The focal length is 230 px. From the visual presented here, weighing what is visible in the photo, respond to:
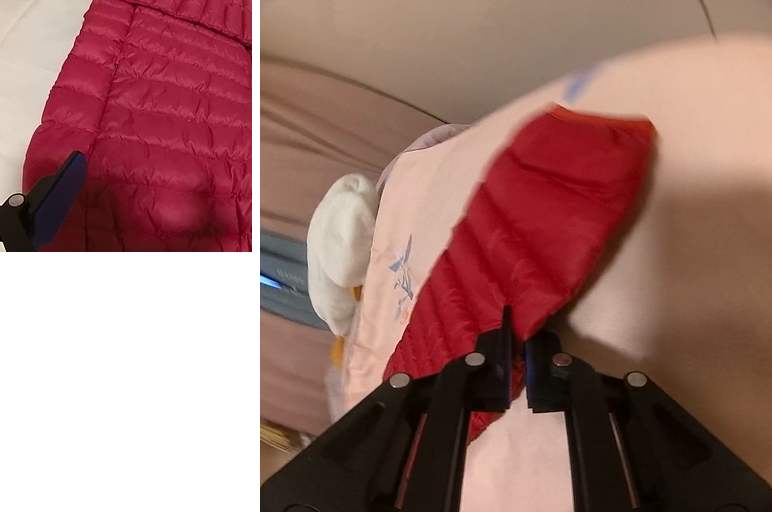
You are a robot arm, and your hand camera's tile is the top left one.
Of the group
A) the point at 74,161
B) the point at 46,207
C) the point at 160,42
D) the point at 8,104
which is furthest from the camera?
the point at 160,42

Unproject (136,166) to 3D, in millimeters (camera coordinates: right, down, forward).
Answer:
(7, 31, 167)

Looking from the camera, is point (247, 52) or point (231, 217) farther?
point (247, 52)

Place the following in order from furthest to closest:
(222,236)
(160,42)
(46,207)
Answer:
1. (160,42)
2. (222,236)
3. (46,207)

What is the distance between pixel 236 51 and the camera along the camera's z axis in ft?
0.835

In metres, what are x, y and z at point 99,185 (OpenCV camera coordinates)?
(-0.020, 0.042, 0.156)

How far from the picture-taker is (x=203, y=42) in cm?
24.9

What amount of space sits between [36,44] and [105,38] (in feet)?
0.271

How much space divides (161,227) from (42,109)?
14.5cm

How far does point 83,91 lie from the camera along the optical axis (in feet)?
0.649

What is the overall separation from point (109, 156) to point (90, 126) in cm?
3.0

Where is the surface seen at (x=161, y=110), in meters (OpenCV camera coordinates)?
(0.032, -0.014, 0.202)

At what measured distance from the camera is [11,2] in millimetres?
252

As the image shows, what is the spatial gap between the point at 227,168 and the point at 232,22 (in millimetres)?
212

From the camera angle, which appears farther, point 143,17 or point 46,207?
point 143,17

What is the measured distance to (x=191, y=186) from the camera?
0.165 m

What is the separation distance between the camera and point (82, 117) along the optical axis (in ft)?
0.603

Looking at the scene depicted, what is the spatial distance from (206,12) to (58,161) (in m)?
0.261

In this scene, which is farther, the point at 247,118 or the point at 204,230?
the point at 247,118

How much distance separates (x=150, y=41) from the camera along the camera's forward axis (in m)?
0.238

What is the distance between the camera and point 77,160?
11.1cm

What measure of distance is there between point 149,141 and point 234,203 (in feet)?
0.283

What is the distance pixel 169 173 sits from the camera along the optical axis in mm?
169
